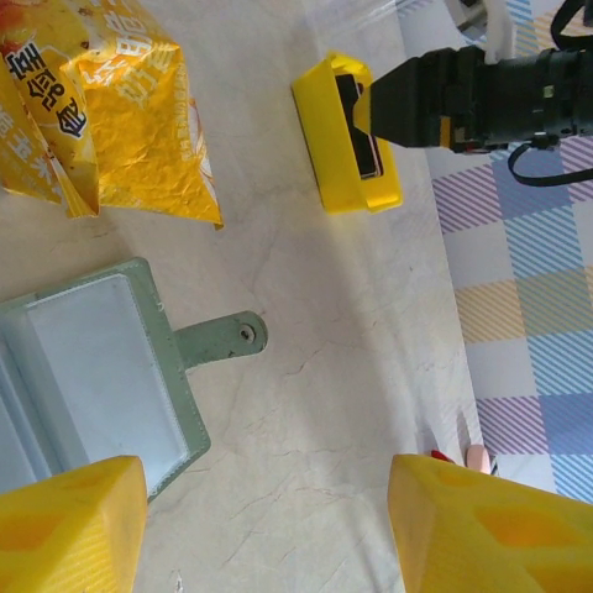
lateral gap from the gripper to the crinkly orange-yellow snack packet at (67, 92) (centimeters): left 6
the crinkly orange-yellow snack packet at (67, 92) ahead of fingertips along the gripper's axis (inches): 3
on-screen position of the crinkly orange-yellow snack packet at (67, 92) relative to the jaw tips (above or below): above
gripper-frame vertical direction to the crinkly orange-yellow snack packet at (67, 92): up
